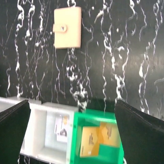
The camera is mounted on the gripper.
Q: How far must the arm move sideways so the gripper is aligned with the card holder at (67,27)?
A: left by 1.0 cm
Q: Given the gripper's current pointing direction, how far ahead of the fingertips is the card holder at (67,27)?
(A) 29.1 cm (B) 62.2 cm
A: (A) 29.1 cm
